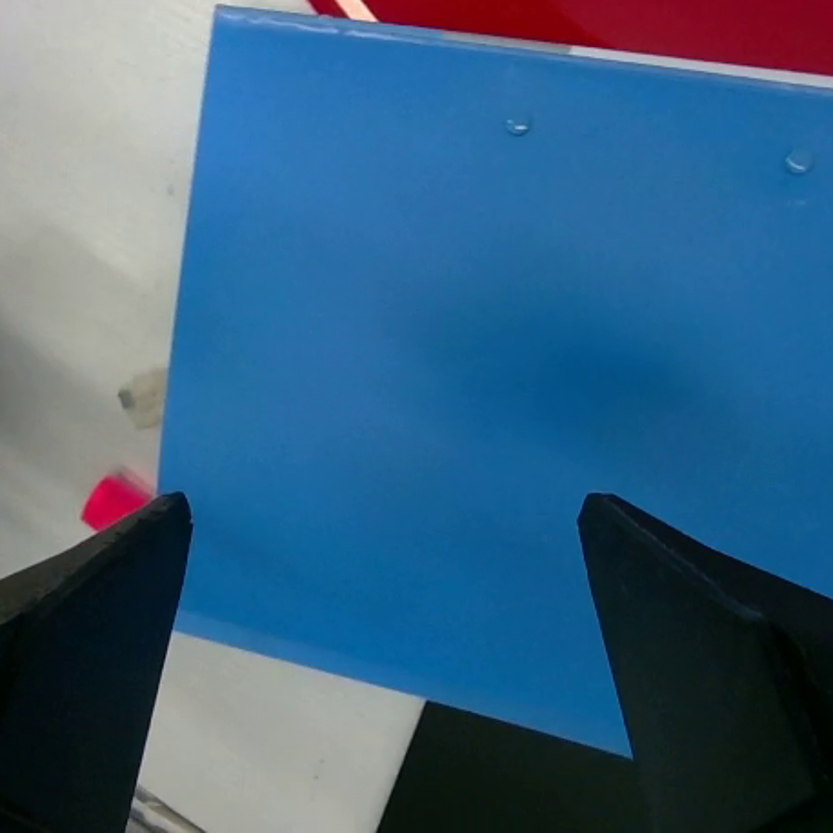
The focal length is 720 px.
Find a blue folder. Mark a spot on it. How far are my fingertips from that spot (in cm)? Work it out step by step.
Where the fingertips would meet: pixel (383, 514), depth: about 14.9 cm
Blue folder: pixel (566, 342), depth: about 24.3 cm
Ahead = object depth - fingertip depth = 24.3 - 14.9 = 9.4 cm
Right of the fingertips: about 6.1 cm
Down from the fingertips: about -4.3 cm
Total distance = sqrt(ahead^2 + right^2 + down^2) = sqrt(9.4^2 + 6.1^2 + (-4.3)^2) = 12.0 cm
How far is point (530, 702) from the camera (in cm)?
27.5
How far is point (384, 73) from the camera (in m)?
0.241
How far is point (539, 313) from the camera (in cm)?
24.3
